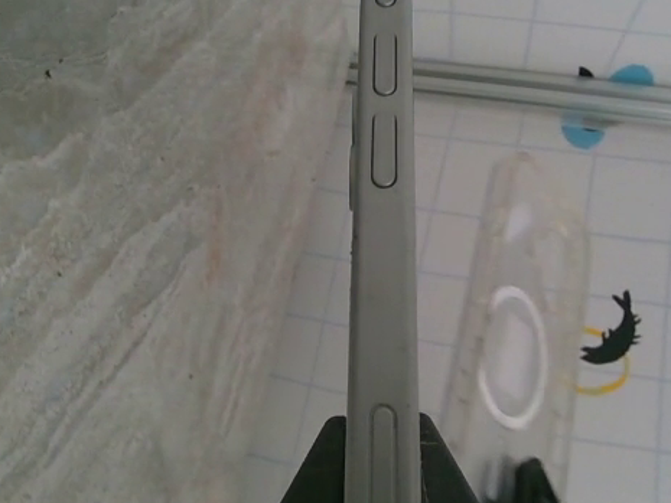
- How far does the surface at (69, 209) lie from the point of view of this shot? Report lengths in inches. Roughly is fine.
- 9 in.
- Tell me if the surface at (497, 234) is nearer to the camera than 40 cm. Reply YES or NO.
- YES.
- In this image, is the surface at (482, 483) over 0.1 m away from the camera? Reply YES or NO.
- YES.
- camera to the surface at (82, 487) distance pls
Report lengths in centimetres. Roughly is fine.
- 27 cm.
